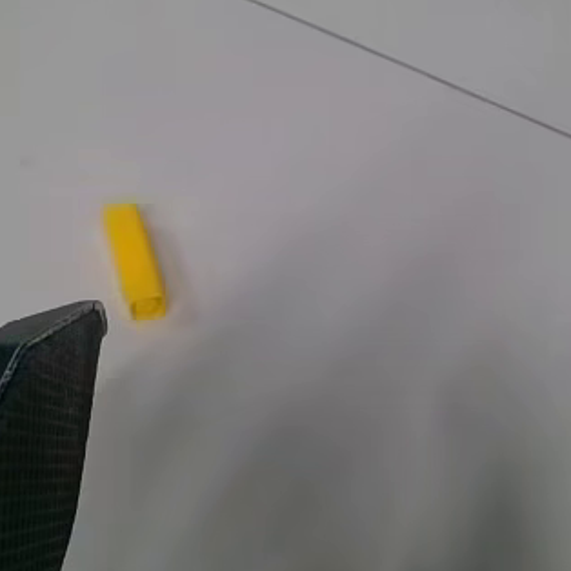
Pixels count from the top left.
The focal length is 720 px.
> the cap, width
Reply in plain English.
A grasp on the cap requires a jaw opening of about 1.1 centimeters.
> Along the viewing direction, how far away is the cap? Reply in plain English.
The cap appears at a camera distance of 16.9 centimeters.
